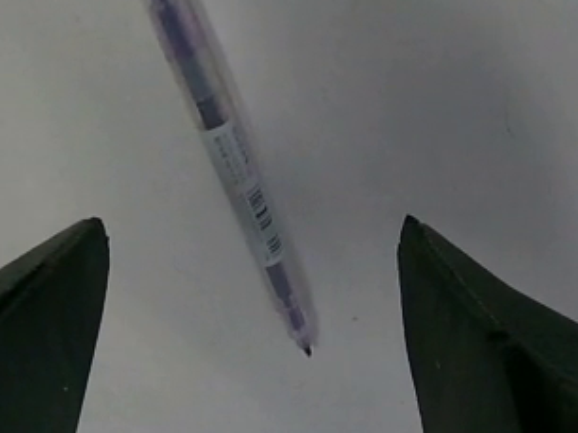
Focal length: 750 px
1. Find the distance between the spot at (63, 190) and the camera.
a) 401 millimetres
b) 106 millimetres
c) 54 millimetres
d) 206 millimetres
d
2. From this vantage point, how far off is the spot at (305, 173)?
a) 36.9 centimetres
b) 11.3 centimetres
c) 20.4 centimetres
c
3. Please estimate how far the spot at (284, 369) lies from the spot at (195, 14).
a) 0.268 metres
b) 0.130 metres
b
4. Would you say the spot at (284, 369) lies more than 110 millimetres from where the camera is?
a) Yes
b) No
a
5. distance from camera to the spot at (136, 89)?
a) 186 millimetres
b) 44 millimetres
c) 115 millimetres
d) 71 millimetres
a
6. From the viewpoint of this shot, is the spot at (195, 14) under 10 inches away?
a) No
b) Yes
b
